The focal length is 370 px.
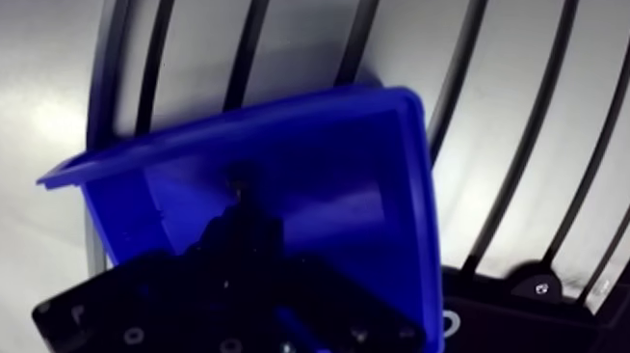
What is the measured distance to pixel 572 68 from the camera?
153mm

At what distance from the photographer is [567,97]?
15.8 cm

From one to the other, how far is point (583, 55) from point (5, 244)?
1.376 ft

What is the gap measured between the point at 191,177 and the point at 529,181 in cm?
18.3

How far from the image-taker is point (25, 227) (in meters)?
0.210

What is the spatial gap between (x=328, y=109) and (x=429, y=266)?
60mm

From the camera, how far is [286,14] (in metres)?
0.162

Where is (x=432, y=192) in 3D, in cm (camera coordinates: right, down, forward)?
(3.4, 0.5, 10.4)

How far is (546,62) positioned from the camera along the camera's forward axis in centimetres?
15.4

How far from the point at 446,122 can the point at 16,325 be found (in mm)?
413

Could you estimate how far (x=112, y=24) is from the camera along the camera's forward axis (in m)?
0.163

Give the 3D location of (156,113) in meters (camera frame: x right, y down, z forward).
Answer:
(-0.085, -0.034, 0.184)

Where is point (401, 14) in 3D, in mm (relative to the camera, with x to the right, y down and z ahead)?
(40, -75, 156)

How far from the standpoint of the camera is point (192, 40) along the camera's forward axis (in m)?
0.170

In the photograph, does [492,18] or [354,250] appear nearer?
[492,18]

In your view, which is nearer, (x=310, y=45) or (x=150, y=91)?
(x=310, y=45)

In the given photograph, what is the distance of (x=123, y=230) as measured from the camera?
18.3 cm

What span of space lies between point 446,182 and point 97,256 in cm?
22.4

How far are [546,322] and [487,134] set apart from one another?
0.456 feet

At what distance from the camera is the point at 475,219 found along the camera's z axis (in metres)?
0.185
